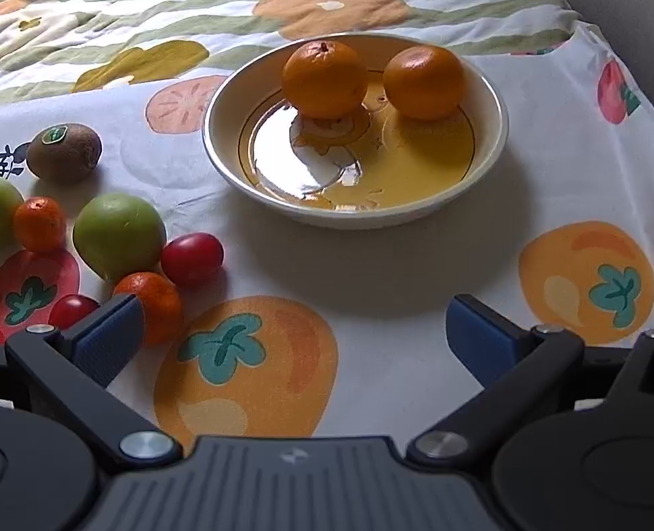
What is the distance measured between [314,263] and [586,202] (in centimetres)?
17.9

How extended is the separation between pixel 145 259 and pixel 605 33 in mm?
1118

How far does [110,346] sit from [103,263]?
16.1 centimetres

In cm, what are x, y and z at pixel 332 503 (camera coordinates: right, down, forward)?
(0.1, 2.7, 5.3)

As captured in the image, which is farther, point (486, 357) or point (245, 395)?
point (245, 395)

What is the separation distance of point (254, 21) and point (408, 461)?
895mm

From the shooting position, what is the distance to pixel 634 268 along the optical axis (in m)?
0.260

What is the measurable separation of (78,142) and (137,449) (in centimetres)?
31.6

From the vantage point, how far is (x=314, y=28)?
0.791 metres

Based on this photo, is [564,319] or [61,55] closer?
[564,319]

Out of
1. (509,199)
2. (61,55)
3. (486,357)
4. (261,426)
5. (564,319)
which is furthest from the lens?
(61,55)

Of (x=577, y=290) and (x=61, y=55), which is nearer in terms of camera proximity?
(x=577, y=290)

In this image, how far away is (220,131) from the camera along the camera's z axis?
321 mm

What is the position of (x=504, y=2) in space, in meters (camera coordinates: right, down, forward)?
(0.339, -0.469, 0.793)

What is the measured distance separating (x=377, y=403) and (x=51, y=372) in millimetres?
178

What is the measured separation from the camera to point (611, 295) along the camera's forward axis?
25.2cm

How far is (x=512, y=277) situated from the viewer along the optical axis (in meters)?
0.267

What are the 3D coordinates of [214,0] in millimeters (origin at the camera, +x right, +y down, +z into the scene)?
(-224, -531, 895)

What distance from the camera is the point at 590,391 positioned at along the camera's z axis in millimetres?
86

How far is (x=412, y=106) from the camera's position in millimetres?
320

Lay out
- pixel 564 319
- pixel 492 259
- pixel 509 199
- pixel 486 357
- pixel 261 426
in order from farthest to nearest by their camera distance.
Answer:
pixel 509 199
pixel 492 259
pixel 564 319
pixel 261 426
pixel 486 357

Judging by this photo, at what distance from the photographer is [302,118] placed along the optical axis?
352mm

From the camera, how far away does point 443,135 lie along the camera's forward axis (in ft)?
1.078
